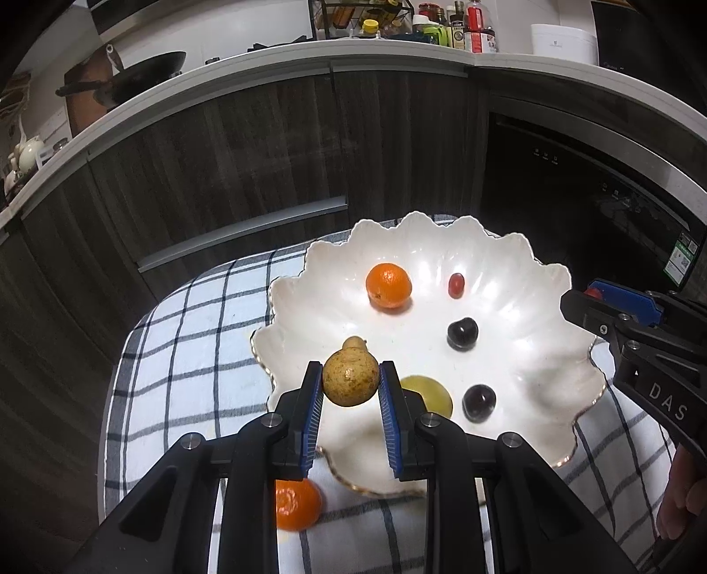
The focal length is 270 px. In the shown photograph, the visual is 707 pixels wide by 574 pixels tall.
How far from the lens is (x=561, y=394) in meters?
0.157

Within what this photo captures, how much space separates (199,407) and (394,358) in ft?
0.630

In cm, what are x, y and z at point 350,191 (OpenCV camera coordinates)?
(0.2, -26.9, 63.4)

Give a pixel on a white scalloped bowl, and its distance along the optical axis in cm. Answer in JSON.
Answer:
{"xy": [521, 305], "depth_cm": 24.0}

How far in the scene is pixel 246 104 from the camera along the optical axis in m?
0.421

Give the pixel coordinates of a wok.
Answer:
(132,80)

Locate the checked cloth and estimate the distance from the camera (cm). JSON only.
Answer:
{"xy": [185, 353], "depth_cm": 26.4}

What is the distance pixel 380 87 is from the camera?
18.35 inches

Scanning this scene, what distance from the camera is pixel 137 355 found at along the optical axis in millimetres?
262

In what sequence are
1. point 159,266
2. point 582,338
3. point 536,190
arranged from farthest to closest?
point 159,266 → point 536,190 → point 582,338

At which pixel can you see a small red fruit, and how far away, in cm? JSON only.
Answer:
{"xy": [456, 285], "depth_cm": 27.7}

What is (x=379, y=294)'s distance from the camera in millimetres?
261

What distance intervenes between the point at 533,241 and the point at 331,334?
59.9 centimetres

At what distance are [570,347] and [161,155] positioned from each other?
738 millimetres

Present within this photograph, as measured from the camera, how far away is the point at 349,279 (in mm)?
288

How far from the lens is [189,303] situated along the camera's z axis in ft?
1.070

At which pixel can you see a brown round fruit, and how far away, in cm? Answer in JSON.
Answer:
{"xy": [350, 383], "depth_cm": 10.4}

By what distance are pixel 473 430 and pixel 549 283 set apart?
0.159m

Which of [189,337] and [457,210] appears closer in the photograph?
[189,337]

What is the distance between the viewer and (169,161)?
1.438 feet

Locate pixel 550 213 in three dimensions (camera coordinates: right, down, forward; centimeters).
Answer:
(45.9, -20.0, 47.2)

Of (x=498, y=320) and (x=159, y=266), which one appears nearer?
(x=498, y=320)
